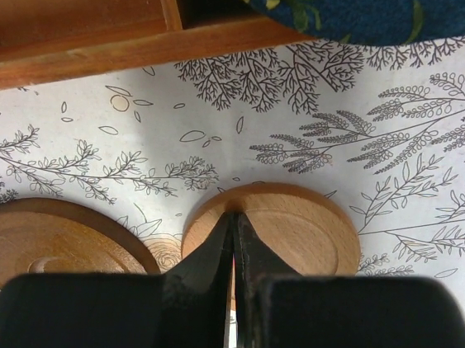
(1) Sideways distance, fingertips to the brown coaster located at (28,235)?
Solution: left: 10.5 cm
